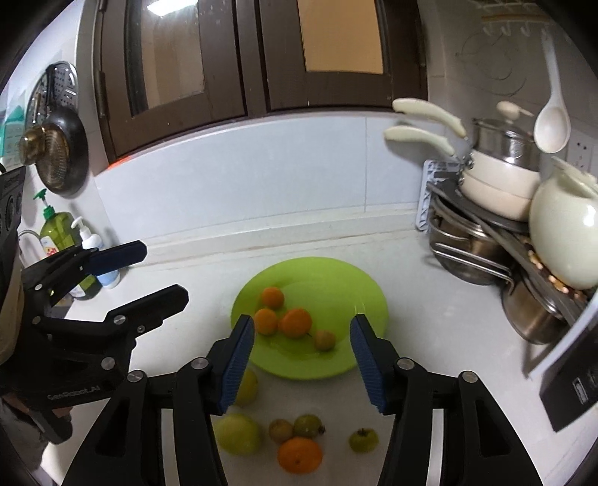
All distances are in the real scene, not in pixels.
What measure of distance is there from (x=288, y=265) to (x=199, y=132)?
0.309 m

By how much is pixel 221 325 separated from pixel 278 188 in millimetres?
266

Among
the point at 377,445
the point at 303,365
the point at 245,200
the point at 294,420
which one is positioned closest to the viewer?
the point at 377,445

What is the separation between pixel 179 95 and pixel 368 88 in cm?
39.7

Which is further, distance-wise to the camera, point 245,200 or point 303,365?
point 245,200

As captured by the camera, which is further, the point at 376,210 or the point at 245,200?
the point at 376,210

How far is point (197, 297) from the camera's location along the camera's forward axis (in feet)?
1.245

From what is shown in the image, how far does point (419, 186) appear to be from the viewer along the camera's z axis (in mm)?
445

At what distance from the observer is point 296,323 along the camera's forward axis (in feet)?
0.917

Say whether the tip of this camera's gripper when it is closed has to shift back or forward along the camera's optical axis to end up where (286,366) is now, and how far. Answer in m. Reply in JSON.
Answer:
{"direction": "forward", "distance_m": 0.122}

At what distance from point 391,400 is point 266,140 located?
408mm

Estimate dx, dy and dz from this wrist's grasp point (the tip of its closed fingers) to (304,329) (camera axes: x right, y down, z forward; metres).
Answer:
(0.001, 0.054, 0.151)

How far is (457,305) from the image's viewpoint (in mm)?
307

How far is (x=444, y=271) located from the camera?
37.2cm

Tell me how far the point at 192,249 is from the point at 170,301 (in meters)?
0.388

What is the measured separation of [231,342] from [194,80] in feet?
1.669

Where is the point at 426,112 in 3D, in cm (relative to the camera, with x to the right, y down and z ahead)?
(19.9, -23.2, 27.8)

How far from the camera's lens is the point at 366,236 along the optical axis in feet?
1.588

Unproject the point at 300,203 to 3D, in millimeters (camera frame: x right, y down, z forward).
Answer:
(-4, -107, 450)

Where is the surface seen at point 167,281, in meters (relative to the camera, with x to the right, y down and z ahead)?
(-0.283, 0.052, 0.420)

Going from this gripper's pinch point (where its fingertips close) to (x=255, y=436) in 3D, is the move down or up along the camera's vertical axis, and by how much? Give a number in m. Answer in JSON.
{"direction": "down", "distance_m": 0.139}

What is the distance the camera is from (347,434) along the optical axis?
0.620 ft

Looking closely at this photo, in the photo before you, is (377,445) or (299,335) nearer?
(377,445)

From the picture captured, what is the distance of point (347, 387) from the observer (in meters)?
0.237

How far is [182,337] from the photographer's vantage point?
12.15 inches

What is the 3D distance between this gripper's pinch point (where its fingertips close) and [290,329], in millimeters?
161

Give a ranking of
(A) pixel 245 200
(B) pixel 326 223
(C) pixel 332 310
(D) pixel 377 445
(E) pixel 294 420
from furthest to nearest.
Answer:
(B) pixel 326 223
(A) pixel 245 200
(C) pixel 332 310
(E) pixel 294 420
(D) pixel 377 445
